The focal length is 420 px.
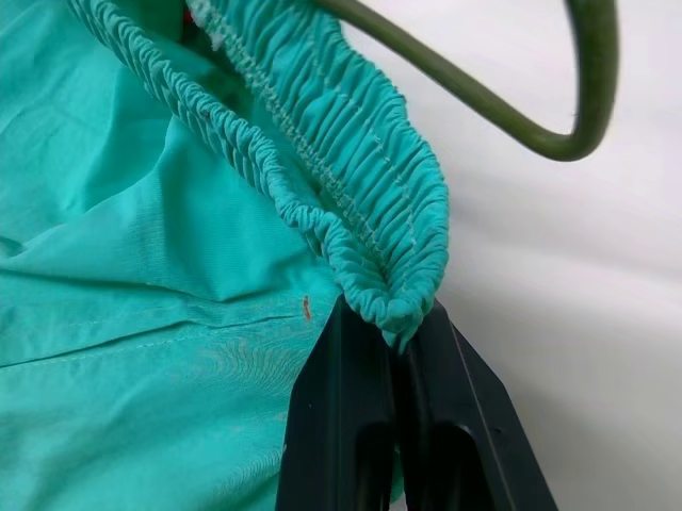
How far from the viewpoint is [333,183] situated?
0.095m

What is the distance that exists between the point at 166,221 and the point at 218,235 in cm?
1.4

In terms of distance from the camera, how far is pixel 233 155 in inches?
3.97

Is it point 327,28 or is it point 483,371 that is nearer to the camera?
point 483,371

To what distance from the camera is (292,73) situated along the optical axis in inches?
3.68

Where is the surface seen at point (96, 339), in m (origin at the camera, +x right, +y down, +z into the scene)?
(-0.064, 0.023, 0.111)

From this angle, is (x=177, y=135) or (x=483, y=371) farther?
(x=177, y=135)

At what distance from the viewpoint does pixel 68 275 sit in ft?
0.373

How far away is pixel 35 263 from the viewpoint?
115mm

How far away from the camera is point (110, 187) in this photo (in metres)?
0.125

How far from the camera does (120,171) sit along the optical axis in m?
0.126

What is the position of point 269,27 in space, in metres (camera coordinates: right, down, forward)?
(-0.015, -0.050, 0.092)

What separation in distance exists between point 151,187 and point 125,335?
0.040 m

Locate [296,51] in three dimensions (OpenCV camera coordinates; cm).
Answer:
(-0.9, -4.5, 9.2)

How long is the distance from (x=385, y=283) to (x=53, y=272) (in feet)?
0.310

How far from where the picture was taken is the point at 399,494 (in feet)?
0.229

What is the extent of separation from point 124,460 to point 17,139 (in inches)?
4.43

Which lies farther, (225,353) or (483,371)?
(225,353)

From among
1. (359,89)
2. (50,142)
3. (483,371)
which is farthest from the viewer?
(50,142)

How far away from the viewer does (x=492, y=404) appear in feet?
0.203

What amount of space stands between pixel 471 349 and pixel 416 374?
10 mm

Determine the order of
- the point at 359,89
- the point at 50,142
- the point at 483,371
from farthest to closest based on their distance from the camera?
the point at 50,142
the point at 359,89
the point at 483,371

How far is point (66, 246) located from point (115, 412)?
0.153 ft
